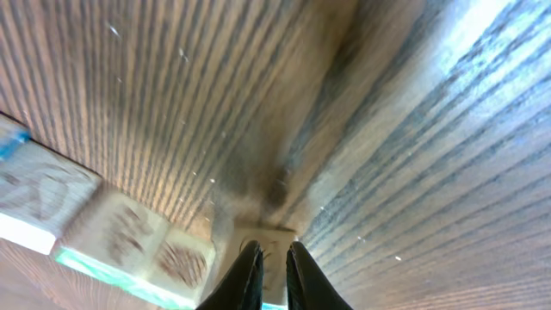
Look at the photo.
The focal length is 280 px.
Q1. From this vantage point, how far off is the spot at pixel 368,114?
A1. 68 mm

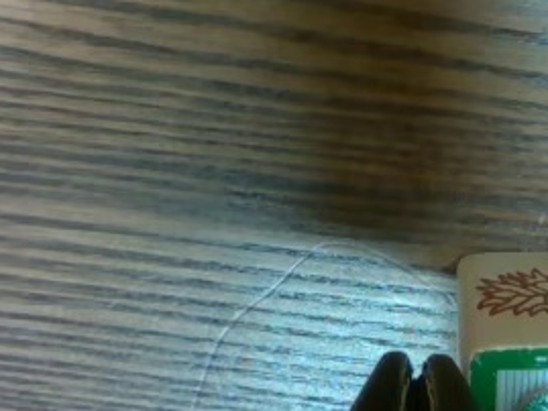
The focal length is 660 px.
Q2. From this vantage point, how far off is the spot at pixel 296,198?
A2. 113 mm

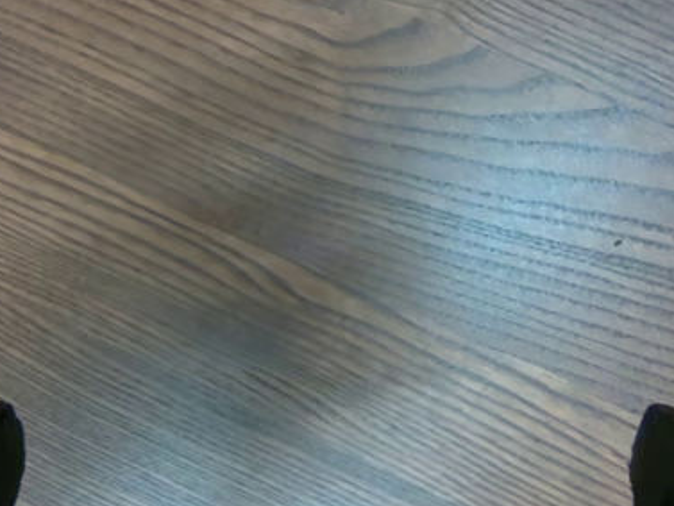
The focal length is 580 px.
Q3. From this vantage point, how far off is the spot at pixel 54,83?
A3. 258 mm

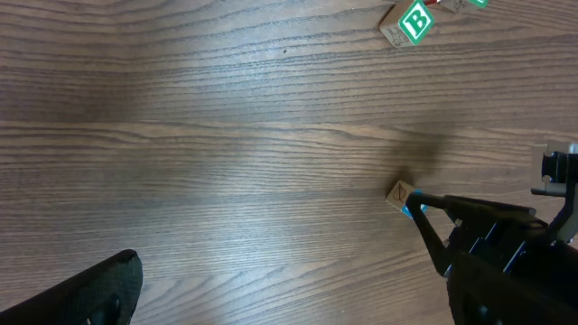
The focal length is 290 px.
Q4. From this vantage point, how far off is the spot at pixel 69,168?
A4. 240 mm

